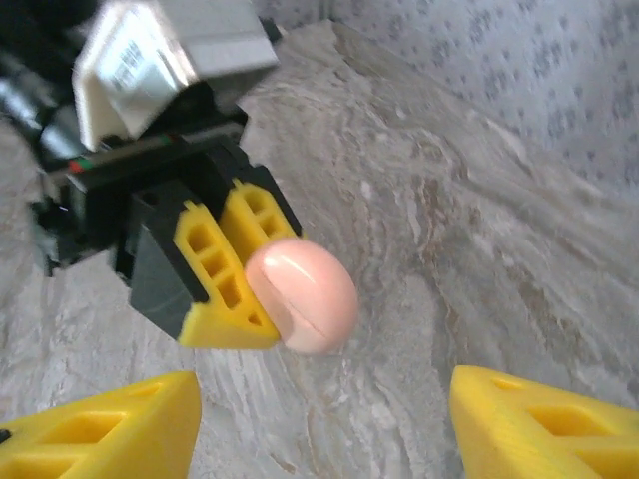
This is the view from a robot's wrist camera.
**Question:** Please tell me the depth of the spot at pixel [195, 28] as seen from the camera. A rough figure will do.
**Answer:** 109 mm.

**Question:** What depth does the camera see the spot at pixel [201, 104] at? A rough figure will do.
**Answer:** 151 mm.

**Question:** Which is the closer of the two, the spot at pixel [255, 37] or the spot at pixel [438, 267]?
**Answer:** The spot at pixel [255, 37].

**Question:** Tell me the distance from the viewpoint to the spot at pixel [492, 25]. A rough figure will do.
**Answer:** 561 mm.

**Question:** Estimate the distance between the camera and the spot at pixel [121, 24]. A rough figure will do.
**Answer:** 109 mm.

